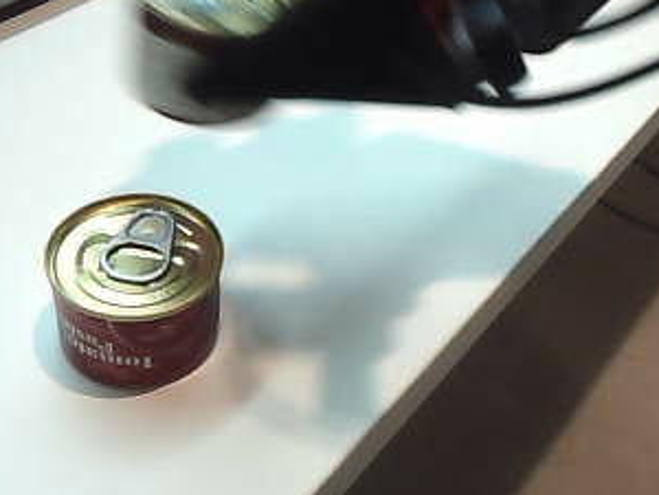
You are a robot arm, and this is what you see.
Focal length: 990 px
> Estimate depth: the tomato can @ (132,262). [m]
Approximately 0.311 m.
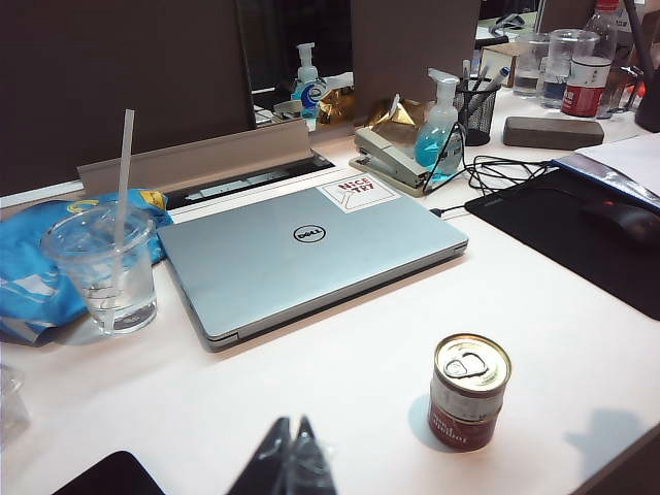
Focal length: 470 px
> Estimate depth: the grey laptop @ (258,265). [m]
Approximately 0.523 m.
